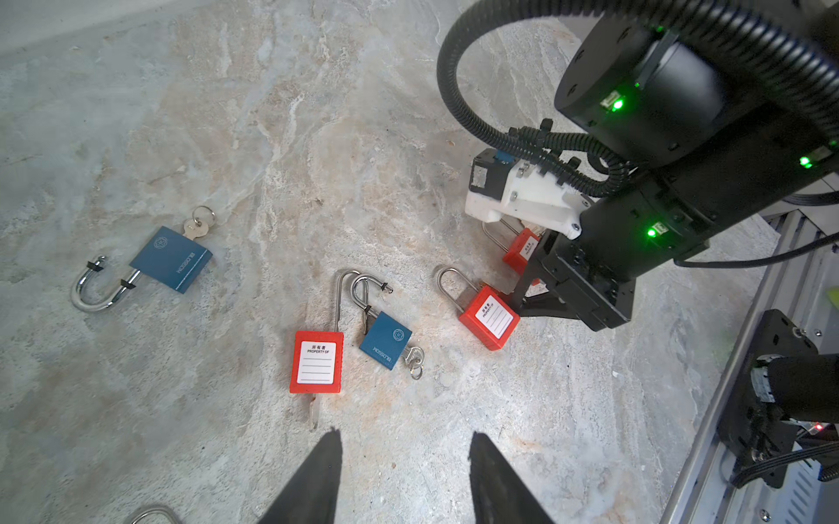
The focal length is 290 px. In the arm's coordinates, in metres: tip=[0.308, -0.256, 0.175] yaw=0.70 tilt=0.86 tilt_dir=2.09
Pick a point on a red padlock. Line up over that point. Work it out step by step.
Red padlock: at (316, 363)
Where the gripper would land: (360, 420)
Error right in the picture ~ -0.039 m
Error up in the picture ~ 0.041 m
Picture right, in the arm's axes = (cos(yaw), sin(yaw)) = (cos(0.70), sin(0.70)) = (0.765, 0.644)
Picture up, in the arm's axes = (-sin(yaw), cos(yaw)) = (-0.644, 0.765)
Move = error right * picture right + error up * picture up = -0.039 * (0.765, 0.644) + 0.041 * (-0.644, 0.765) = (-0.056, 0.006) m
New position = tip + move = (0.308, -0.256) + (-0.056, 0.006) = (0.252, -0.250) m
Distance to move = sqrt((-0.056)**2 + 0.006**2) = 0.056 m
Lined up before the move (within 0.02 m)? 0.056 >= 0.02, so no
